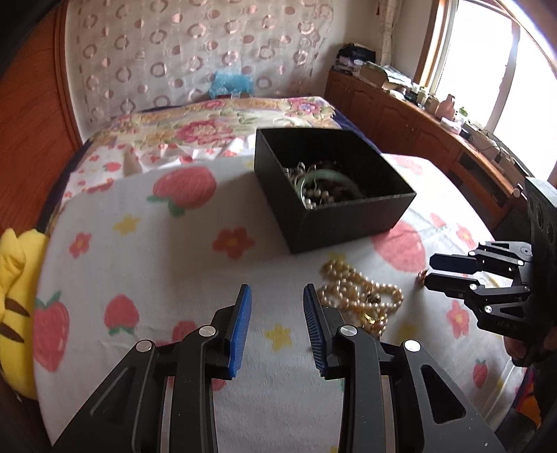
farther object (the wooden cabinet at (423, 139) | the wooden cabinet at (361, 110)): The wooden cabinet at (361, 110).
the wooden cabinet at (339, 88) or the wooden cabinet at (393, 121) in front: The wooden cabinet at (393, 121).
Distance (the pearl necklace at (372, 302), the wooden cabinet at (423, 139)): 1419 millimetres.
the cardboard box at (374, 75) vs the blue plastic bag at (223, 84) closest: The cardboard box.
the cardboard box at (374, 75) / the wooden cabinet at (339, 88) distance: 471 millimetres.
